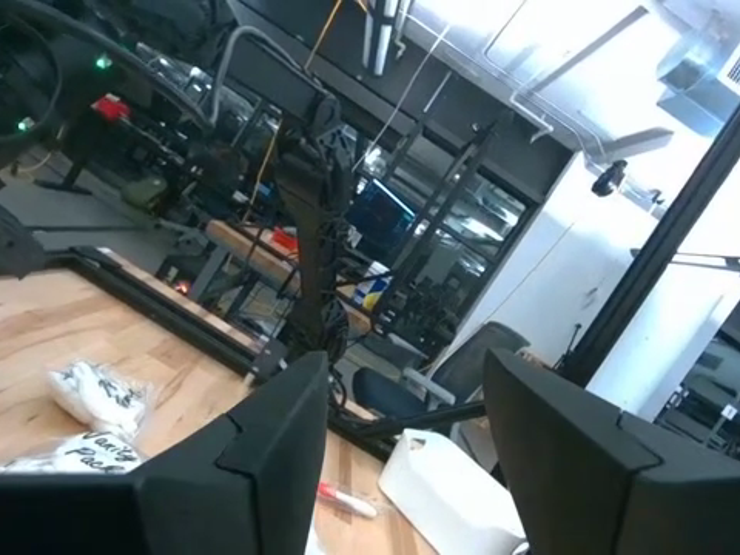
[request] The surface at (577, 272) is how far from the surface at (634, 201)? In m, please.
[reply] About 0.81 m.
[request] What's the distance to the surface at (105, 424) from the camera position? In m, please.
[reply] About 0.42 m.
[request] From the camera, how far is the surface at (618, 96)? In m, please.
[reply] About 3.76 m.
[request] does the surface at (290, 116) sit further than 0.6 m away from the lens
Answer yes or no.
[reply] No.
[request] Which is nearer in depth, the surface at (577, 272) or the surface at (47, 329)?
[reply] The surface at (47, 329).
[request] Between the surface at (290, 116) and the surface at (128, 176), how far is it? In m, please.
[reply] About 4.15 m.
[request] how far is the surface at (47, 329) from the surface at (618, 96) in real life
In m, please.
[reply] About 4.17 m.
